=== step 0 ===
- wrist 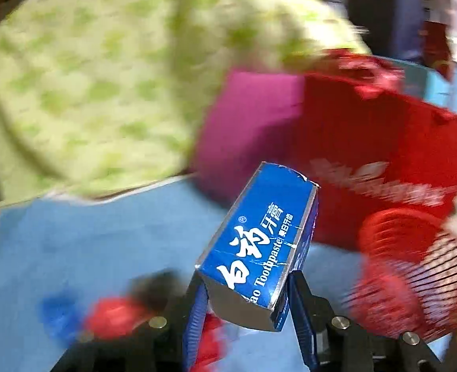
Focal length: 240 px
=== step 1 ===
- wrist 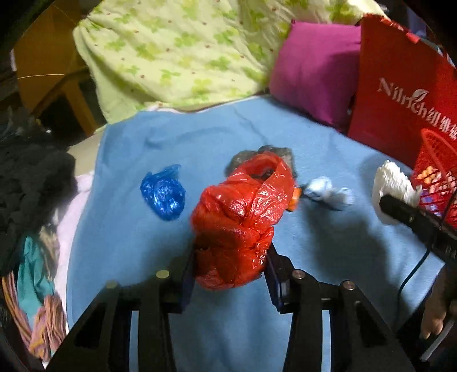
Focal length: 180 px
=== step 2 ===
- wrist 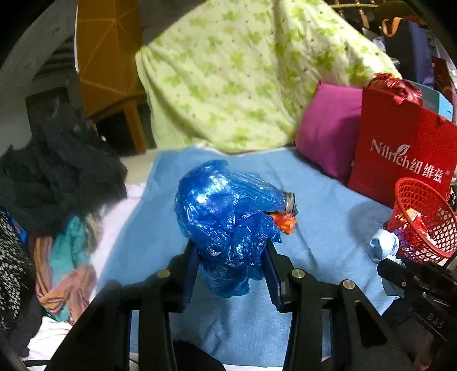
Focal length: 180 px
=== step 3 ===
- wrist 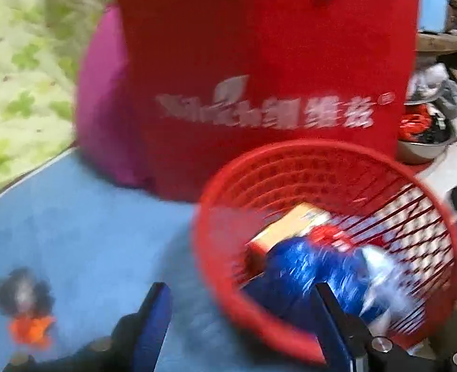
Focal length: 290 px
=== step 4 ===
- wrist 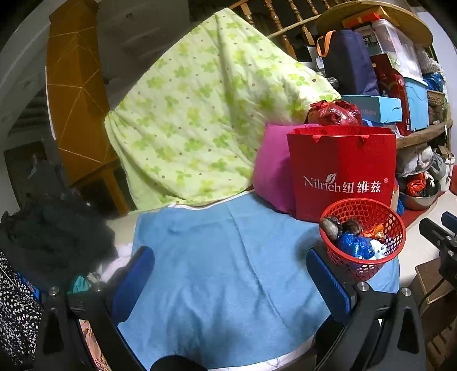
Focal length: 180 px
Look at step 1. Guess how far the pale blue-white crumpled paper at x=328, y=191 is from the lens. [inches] The pale blue-white crumpled paper at x=328, y=191 appears at a camera distance of 9.7 inches.
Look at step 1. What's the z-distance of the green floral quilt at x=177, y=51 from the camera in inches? The range from the camera to the green floral quilt at x=177, y=51 is 24.0 inches.
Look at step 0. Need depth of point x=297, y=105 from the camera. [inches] Point x=297, y=105 is at a depth of 14.2 inches.
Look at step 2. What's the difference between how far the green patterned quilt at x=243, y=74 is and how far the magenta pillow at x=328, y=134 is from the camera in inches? The range offset of the green patterned quilt at x=243, y=74 beyond the magenta pillow at x=328, y=134 is 14.2 inches.
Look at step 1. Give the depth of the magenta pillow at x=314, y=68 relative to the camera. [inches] The magenta pillow at x=314, y=68 lies at roughly 13.1 inches from the camera.
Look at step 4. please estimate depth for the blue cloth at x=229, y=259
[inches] From where the picture was taken, the blue cloth at x=229, y=259 is about 22.0 inches away.
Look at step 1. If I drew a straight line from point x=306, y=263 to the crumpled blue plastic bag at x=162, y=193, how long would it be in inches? Taking depth into account, point x=306, y=263 and the crumpled blue plastic bag at x=162, y=193 are 9.7 inches apart.
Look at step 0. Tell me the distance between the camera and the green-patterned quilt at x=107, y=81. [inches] Looking through the camera, the green-patterned quilt at x=107, y=81 is about 31.8 inches away.
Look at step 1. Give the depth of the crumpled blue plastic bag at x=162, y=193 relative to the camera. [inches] Looking through the camera, the crumpled blue plastic bag at x=162, y=193 is about 11.2 inches away.
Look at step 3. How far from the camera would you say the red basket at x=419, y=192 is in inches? In camera coordinates, the red basket at x=419, y=192 has a depth of 10.0 inches.
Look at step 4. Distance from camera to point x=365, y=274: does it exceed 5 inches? Yes.
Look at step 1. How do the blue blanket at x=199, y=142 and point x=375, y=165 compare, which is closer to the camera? Looking at the blue blanket at x=199, y=142 and point x=375, y=165, what sits nearer the lens is point x=375, y=165.
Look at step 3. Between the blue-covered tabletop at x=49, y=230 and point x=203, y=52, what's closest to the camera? The blue-covered tabletop at x=49, y=230 and point x=203, y=52 differ in depth, and the closer of them is point x=203, y=52.
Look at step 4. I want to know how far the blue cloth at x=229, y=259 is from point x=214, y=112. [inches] The direct distance between the blue cloth at x=229, y=259 and point x=214, y=112 works out to 37.3 inches.
